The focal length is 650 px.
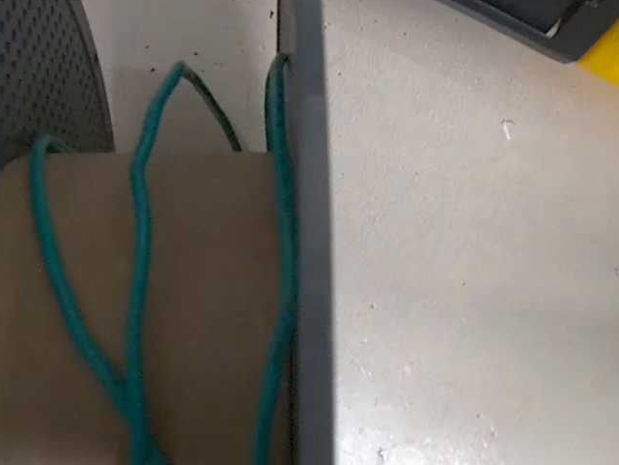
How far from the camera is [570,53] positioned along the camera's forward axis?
235mm

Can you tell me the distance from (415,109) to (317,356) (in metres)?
0.205

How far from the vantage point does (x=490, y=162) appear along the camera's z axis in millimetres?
271

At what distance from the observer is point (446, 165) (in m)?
0.269

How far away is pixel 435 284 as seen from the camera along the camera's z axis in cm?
27.6

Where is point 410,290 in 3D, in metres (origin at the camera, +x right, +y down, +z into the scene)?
(0.042, 0.022, 0.274)

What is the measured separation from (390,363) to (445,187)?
0.074m

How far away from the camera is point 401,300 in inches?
10.81

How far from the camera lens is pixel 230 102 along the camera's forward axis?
252 mm

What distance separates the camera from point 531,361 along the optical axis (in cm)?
28.8

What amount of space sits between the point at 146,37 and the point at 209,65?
0.99 inches

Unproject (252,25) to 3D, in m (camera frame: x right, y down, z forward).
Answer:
(-0.022, -0.076, 0.248)

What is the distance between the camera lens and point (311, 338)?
7.3cm

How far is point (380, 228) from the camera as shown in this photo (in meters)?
0.269

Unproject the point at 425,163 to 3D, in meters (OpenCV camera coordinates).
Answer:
(0.048, -0.027, 0.267)
